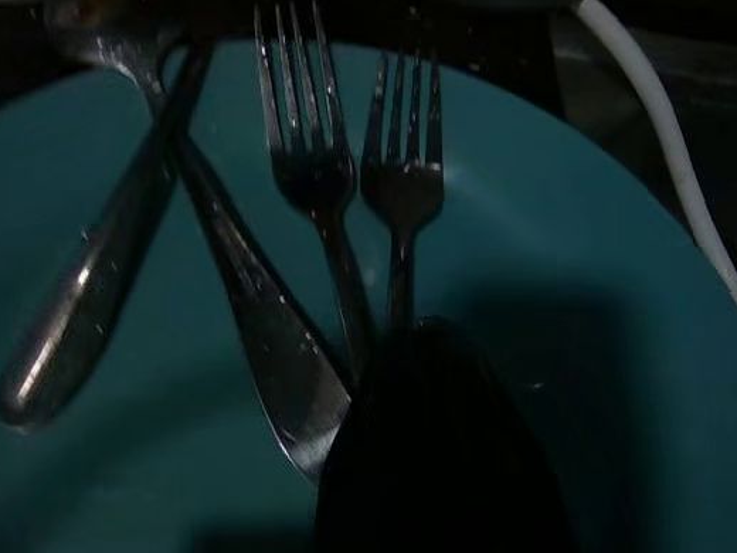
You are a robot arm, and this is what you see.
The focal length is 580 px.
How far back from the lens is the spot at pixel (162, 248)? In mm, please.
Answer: 147
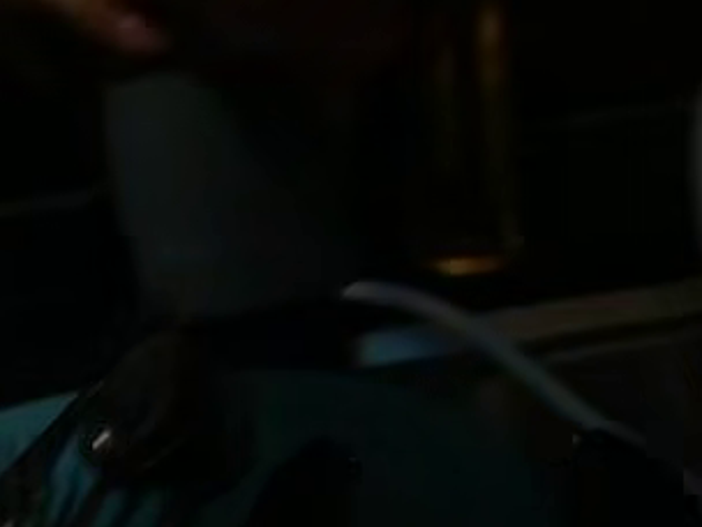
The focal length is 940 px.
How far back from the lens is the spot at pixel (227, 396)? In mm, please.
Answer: 308
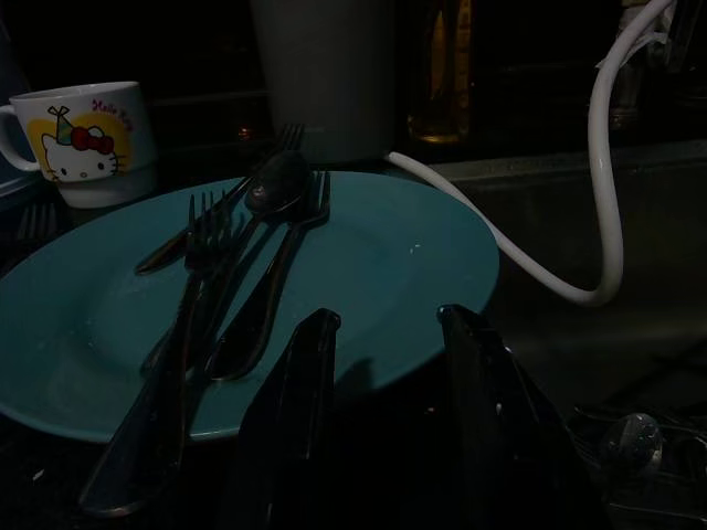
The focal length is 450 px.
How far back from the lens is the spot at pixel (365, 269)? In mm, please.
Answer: 211
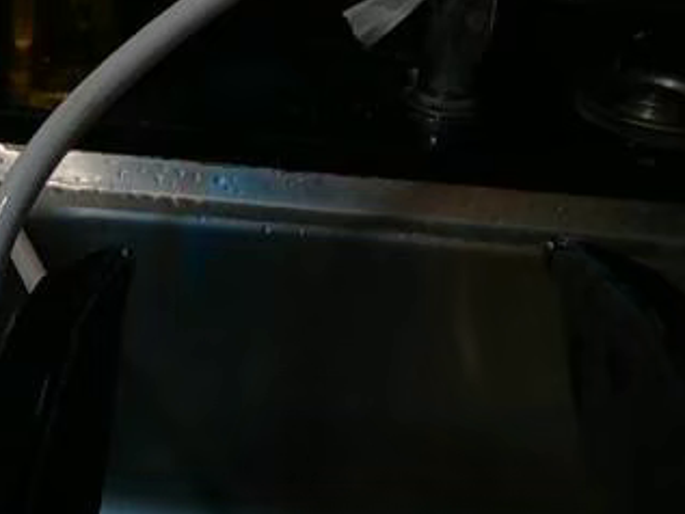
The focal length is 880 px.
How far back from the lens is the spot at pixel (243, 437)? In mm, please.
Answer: 440
